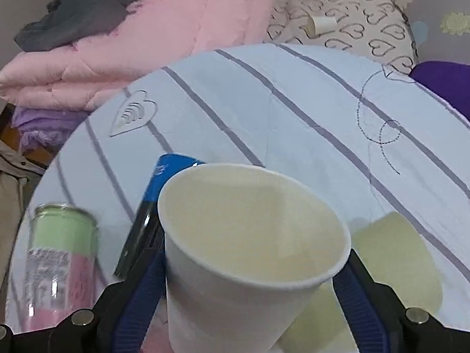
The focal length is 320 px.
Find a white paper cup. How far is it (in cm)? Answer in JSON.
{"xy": [251, 241], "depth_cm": 12.0}
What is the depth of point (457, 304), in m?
0.194
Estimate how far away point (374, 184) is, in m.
0.258
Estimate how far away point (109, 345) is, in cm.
6.4
